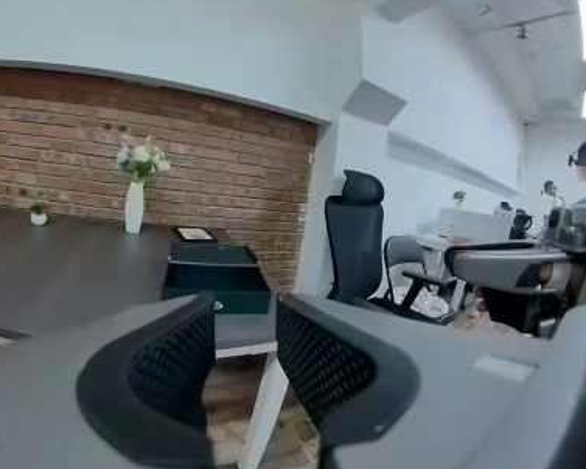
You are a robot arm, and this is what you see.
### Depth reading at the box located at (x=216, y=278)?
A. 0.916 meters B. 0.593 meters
B. 0.593 meters

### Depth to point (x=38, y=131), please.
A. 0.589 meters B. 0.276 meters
A. 0.589 meters

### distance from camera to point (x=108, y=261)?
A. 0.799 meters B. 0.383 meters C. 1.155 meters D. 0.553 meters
D. 0.553 meters

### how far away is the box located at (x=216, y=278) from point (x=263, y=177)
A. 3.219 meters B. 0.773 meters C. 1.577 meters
B. 0.773 meters

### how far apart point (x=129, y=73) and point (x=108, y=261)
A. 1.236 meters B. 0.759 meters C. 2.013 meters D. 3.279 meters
B. 0.759 meters

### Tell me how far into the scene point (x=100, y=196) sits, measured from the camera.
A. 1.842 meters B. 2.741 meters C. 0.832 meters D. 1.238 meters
C. 0.832 meters

